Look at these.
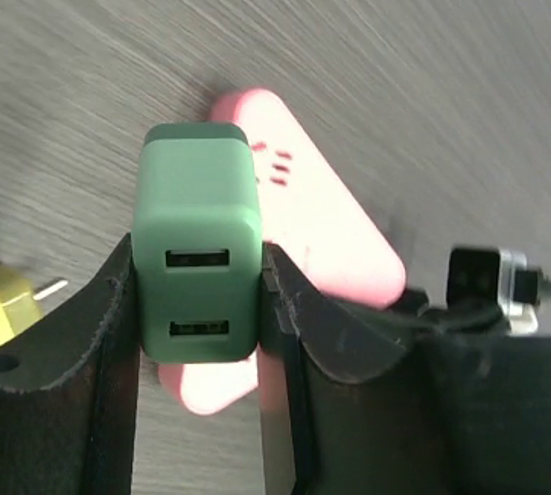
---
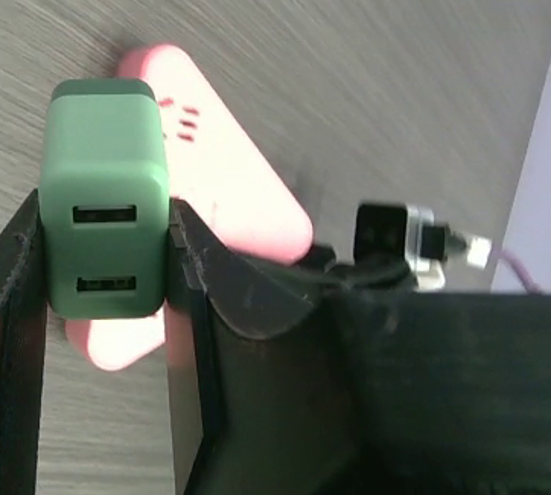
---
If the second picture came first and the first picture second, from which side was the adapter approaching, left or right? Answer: Left.
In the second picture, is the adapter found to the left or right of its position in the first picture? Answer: Left.
